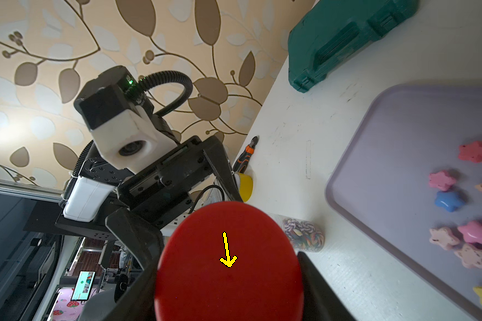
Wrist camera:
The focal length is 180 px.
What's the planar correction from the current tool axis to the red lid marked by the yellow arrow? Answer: Right by 0.002 m, then up by 0.009 m
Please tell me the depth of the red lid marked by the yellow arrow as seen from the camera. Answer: 0.086 m
